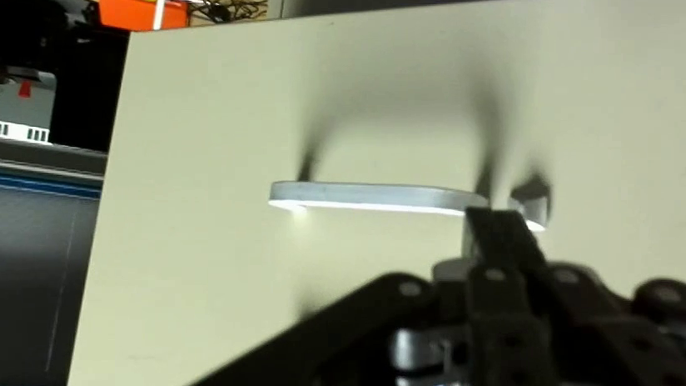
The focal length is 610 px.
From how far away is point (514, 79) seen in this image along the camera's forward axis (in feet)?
0.80

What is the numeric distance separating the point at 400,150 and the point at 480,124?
0.04 meters

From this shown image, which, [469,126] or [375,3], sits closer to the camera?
[469,126]

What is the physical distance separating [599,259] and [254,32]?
192 mm

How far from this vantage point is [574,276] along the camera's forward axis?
12.5cm

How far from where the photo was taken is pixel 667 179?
8.44 inches

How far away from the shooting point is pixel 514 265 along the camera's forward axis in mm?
134

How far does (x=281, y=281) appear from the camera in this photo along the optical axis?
274mm

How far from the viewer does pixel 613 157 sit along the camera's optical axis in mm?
224

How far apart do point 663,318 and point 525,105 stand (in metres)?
0.14

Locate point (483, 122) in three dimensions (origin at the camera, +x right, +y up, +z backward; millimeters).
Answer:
(58, 29, -248)

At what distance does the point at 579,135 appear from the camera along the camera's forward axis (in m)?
0.23

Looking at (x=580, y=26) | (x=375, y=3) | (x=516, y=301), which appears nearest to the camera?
(x=516, y=301)

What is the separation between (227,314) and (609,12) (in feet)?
0.68

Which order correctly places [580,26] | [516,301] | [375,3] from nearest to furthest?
[516,301]
[580,26]
[375,3]

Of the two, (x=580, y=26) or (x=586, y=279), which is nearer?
(x=586, y=279)

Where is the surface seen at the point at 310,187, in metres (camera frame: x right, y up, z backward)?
(-0.013, 0.002, -0.244)

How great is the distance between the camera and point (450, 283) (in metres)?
0.13

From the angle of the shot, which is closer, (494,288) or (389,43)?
(494,288)

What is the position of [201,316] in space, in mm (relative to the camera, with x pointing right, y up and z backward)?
(-65, -57, -287)

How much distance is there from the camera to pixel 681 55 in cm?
21.9

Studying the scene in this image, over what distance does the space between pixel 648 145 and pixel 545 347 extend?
6.04 inches

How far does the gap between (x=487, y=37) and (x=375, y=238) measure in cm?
9.6
